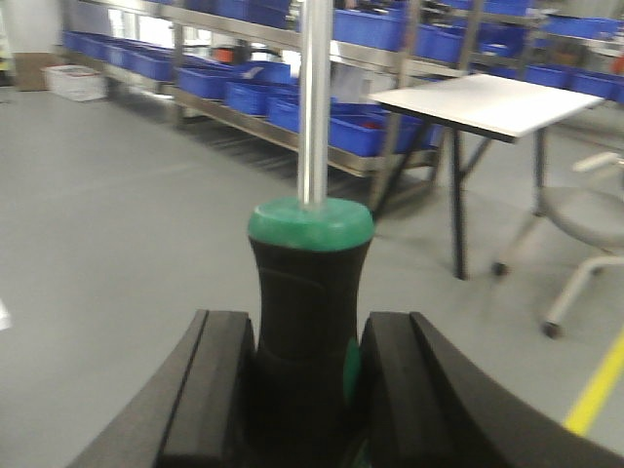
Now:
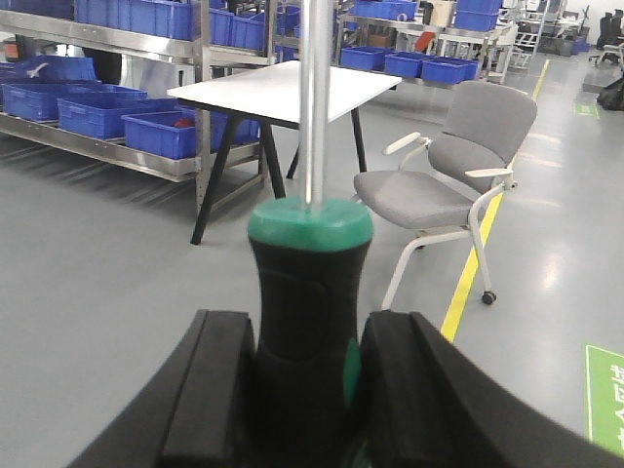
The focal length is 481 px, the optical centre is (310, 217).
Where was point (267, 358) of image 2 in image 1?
on the gripper
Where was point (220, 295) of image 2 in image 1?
[389, 282]
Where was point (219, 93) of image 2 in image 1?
[417, 99]
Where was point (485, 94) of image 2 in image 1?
out of view
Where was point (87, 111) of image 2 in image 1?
[292, 109]
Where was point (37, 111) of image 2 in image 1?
[251, 107]
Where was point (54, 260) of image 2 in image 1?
hidden
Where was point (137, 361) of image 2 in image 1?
hidden
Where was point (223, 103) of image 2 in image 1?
[421, 109]
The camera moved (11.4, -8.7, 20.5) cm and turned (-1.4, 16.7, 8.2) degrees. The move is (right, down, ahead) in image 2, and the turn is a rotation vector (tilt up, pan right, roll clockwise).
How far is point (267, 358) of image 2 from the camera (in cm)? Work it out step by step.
Match in image 1: it moves with the camera, so can't triangulate
Depth by eye: about 9.7 cm
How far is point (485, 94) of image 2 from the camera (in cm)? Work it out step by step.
Match in image 1: out of view, so can't triangulate
Depth by eye: about 191.5 cm
